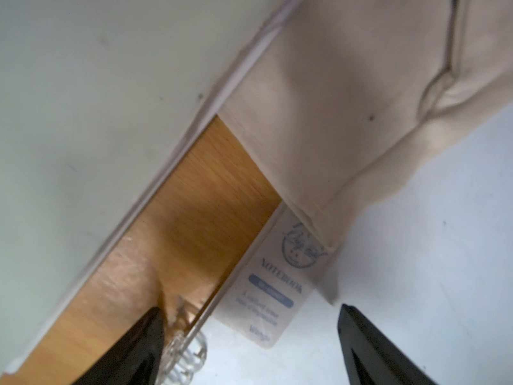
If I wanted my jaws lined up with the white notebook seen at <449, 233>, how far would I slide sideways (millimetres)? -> Right 97 millimeters.
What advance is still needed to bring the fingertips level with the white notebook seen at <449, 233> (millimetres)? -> About 22 millimeters.
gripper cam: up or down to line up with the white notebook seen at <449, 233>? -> Up.
